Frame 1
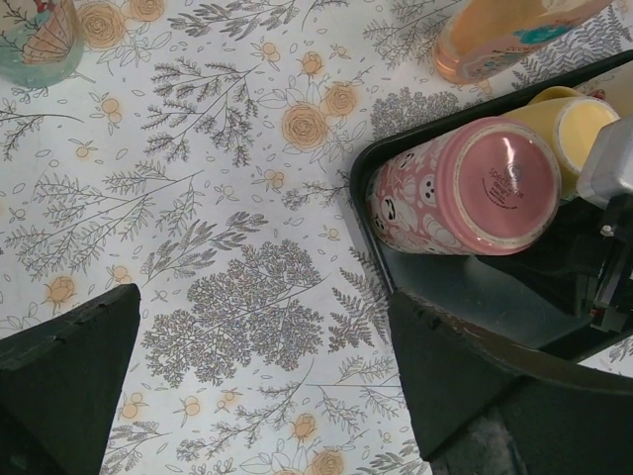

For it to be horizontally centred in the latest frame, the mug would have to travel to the left.
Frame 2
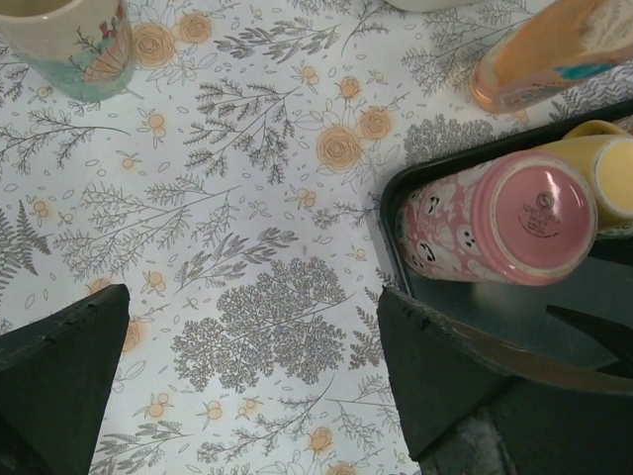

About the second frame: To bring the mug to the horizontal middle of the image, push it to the left.
